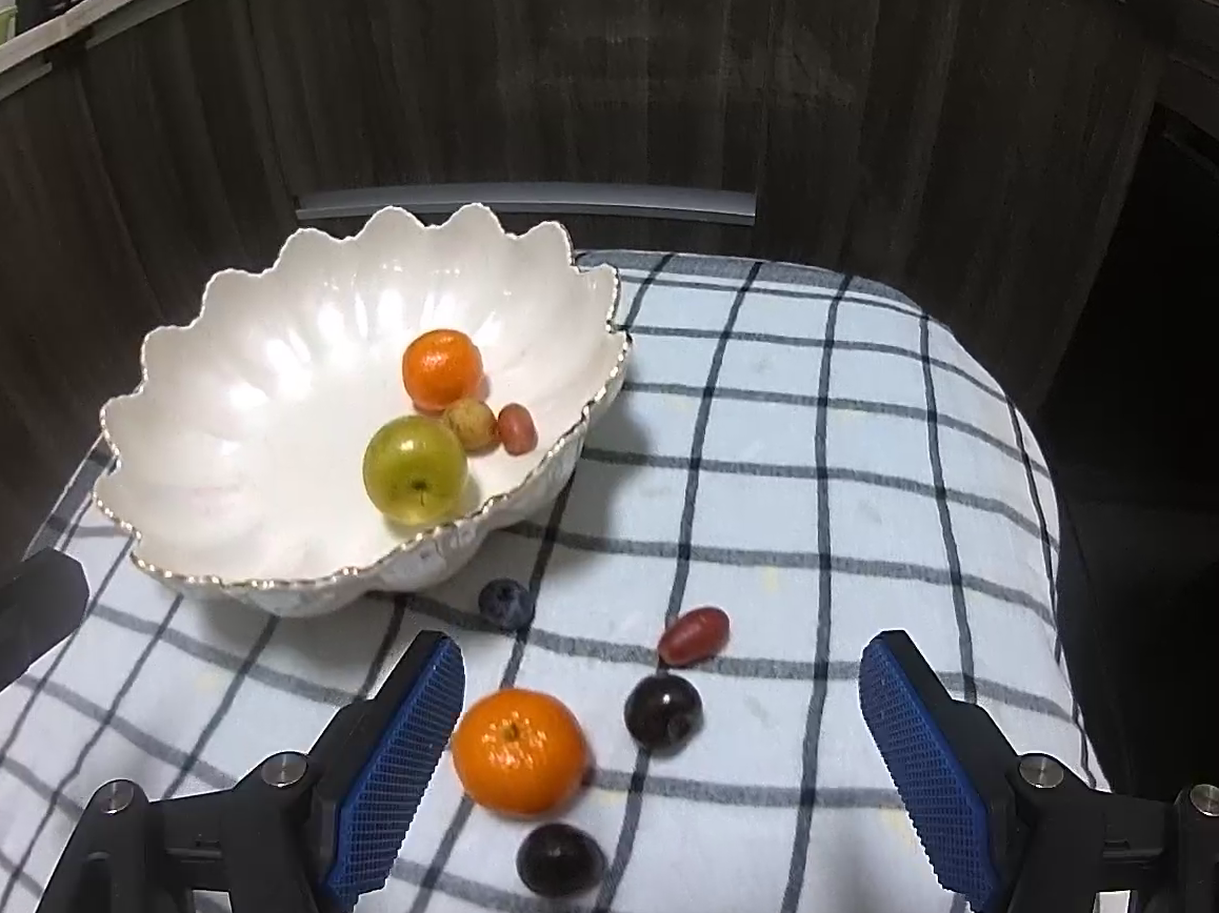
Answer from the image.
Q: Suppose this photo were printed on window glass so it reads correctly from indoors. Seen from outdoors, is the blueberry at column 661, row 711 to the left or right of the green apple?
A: Left
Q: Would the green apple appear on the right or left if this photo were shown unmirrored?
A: Left
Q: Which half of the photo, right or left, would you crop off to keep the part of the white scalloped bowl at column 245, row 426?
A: Right
